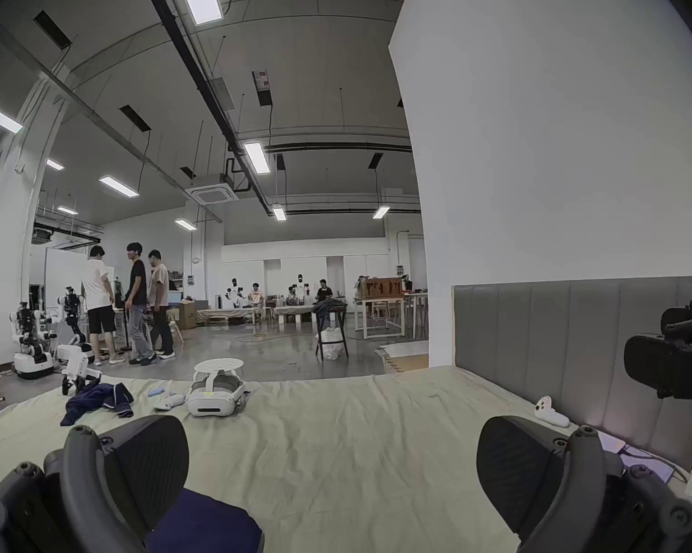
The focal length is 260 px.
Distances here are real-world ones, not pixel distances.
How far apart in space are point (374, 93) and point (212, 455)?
21.336 ft

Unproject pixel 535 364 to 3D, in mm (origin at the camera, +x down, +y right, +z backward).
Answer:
(254, 584, -616)

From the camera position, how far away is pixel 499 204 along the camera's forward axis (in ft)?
2.86

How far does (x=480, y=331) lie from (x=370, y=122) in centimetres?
635.5

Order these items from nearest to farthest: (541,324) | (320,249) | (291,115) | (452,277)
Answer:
(541,324) < (452,277) < (291,115) < (320,249)

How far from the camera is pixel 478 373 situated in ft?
3.00

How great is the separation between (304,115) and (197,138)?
2846mm

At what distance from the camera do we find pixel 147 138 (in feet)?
15.34

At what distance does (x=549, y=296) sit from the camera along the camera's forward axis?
58.5cm

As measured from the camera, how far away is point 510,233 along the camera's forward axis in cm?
82.3

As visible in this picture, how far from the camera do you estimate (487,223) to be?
3.158 ft

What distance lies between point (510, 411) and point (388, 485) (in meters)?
0.46

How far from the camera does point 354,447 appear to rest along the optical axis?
0.52 metres

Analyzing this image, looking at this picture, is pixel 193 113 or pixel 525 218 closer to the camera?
pixel 525 218

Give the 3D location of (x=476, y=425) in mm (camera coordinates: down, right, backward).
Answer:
(387, 355, -551)

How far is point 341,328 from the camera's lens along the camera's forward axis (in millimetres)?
3271

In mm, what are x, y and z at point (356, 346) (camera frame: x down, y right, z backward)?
(1096, 175, -3914)

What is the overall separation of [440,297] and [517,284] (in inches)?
28.34

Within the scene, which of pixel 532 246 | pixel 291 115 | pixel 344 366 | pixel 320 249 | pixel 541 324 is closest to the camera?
pixel 541 324

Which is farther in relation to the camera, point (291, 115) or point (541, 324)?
point (291, 115)

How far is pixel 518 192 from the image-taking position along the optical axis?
0.75 meters

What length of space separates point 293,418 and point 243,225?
7708mm
